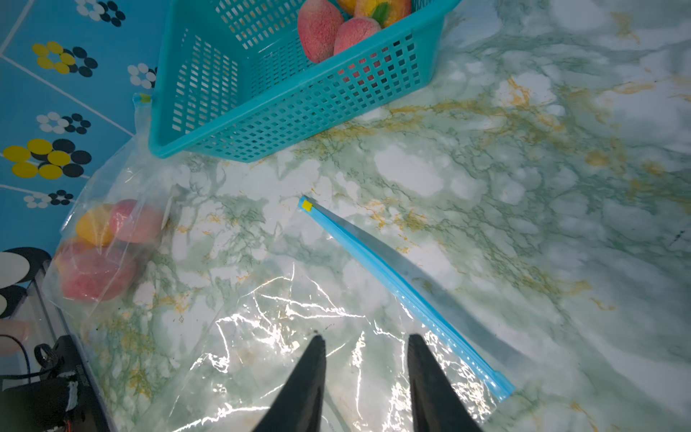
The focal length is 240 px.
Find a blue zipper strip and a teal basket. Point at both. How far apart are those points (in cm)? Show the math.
Blue zipper strip: at (373, 263), depth ≈ 24.0 cm
Teal basket: at (217, 51), depth ≈ 37.5 cm
Offset in the image plane ≈ 36.6 cm
Depth offset = 37.5 − 24.0 = 13.5 cm
Distance = √(offset in the image plane² + depth offset²) = √(36.6² + 13.5²) = 39.0 cm
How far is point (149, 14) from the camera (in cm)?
47.9
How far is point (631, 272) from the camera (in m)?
0.18
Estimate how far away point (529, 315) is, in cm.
19.5
